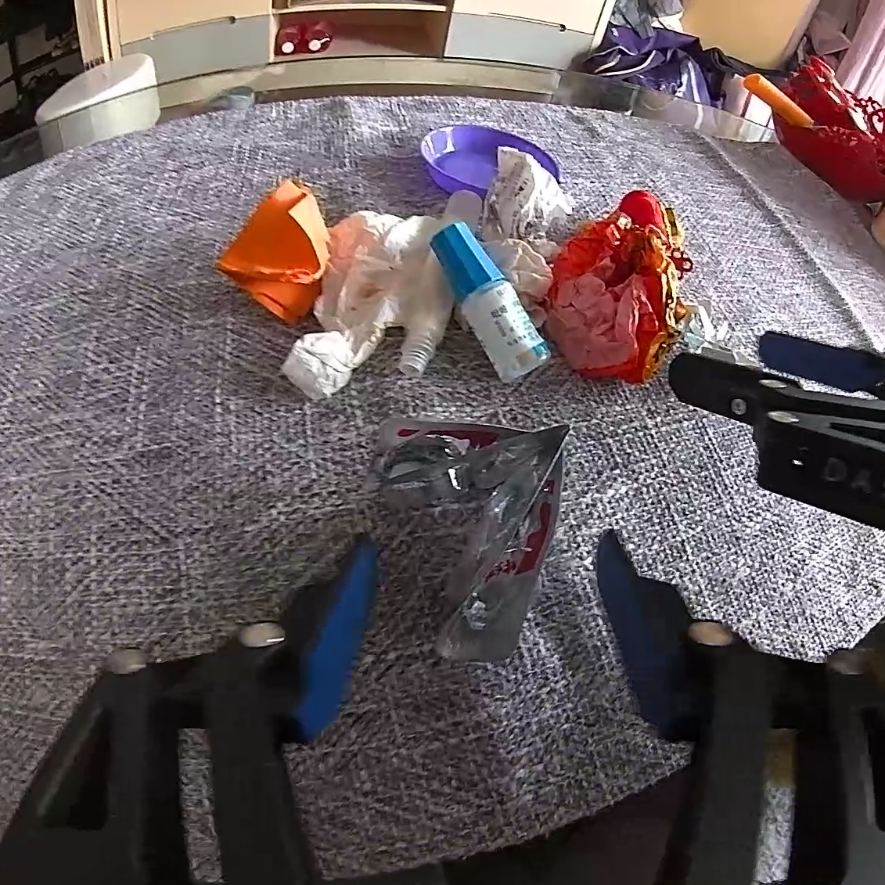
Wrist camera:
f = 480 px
Measured across, the red-orange wrapper near [608, 300] comes to 0.056 meters.
The real-world distance between the blue-capped bottle near [491, 304] and the red-orange wrapper near [608, 300] is approximately 0.044 meters.
The picture puts the red-orange wrapper near [608, 300] at a depth of 0.165 meters.
